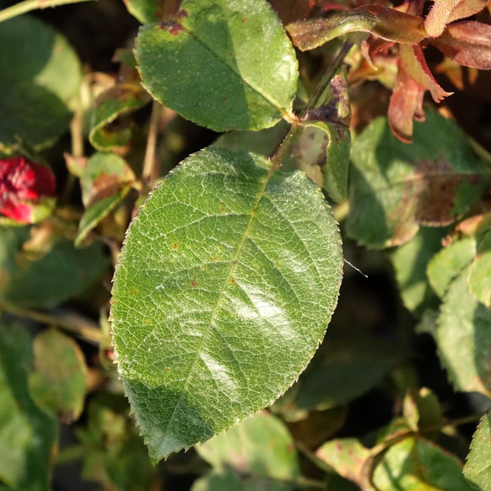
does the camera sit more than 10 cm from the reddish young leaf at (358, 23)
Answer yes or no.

Yes.

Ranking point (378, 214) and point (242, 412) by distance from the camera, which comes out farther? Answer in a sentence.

Of point (378, 214) and point (242, 412), the one sitting further away is point (378, 214).

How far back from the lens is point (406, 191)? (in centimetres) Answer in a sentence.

Relative to the camera, point (406, 191) sits at a depth of 21.9 cm.

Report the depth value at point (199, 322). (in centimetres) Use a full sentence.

The distance from the camera to point (199, 322) comes out to 17.2 cm.

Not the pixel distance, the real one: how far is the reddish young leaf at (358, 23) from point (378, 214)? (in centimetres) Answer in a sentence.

In the real scene, the reddish young leaf at (358, 23) and point (378, 214) are separated by 5.6 cm, point to point.

